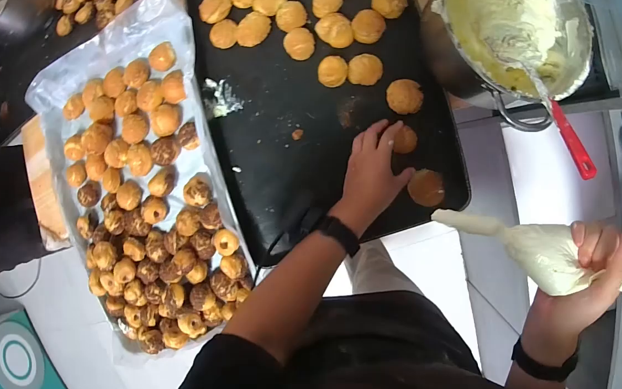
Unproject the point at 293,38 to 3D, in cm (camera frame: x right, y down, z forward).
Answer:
(-3.8, -26.3, 53.5)

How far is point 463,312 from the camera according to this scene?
8.213ft

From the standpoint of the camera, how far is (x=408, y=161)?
0.60m

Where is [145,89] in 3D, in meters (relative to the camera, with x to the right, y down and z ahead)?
(-0.318, -0.193, 0.565)

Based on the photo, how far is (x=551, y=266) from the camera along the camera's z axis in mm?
230

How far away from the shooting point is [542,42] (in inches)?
16.06

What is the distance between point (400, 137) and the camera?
54.2 centimetres

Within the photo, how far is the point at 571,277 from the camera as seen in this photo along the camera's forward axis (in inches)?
8.80

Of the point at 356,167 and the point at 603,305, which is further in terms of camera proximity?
the point at 356,167

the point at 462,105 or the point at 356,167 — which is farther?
the point at 462,105

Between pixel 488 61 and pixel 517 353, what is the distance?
1.412 ft

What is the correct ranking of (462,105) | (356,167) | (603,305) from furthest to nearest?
(462,105) > (356,167) > (603,305)

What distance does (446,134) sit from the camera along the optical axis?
54.8cm

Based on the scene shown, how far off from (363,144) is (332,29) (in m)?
0.20

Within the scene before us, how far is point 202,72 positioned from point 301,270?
42.8 cm

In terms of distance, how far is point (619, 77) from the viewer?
0.866ft

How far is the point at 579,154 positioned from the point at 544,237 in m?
0.12

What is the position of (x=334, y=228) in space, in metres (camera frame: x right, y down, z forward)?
(0.030, 0.044, 0.445)

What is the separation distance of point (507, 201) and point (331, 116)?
0.49 metres

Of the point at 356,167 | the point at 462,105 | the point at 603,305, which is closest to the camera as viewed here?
the point at 603,305

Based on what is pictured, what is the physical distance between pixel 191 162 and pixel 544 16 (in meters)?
0.66

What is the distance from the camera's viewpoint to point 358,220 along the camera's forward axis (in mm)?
460
